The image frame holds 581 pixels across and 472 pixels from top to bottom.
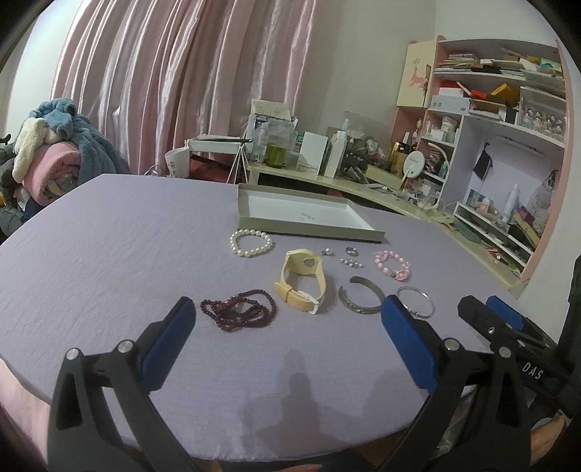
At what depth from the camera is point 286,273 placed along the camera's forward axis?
0.30 m

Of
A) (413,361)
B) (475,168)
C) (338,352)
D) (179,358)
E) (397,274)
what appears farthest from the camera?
(475,168)

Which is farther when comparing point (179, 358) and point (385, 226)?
point (385, 226)

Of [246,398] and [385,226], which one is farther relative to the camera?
[385,226]

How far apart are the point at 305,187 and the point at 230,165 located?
14.53 inches

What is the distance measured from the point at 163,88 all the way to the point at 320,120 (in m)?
0.92

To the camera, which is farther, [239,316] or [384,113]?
[384,113]

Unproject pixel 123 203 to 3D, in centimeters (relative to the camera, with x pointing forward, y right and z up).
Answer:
(35.9, -34.0, 6.8)

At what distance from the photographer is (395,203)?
3.043 ft

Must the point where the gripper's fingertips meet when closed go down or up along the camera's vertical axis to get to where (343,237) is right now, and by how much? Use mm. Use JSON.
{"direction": "up", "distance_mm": 34}

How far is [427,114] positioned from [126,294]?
4.909ft

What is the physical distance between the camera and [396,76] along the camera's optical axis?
1.11 metres

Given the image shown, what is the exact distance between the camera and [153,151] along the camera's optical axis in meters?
1.01

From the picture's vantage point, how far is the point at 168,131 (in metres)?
0.96

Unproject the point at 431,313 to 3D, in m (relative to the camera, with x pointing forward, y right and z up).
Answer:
(0.273, 0.213, -0.114)

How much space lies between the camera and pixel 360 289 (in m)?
0.30

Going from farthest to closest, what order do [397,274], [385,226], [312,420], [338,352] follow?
[385,226] → [397,274] → [338,352] → [312,420]

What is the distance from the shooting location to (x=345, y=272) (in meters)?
0.33

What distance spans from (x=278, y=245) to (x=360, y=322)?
177mm

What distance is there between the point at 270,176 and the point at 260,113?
1.033ft

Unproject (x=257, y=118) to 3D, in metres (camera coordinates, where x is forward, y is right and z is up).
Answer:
(0.910, -0.149, 0.543)

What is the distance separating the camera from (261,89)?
3.389 ft

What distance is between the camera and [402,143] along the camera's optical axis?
1191 millimetres

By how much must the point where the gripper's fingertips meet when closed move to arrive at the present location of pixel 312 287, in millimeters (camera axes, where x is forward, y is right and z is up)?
(151, 29, -29)

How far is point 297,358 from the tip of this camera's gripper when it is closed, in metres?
0.09

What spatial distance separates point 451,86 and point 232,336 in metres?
1.54

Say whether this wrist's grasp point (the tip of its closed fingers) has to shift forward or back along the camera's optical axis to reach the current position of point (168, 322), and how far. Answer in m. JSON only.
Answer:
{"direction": "back", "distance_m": 0.052}
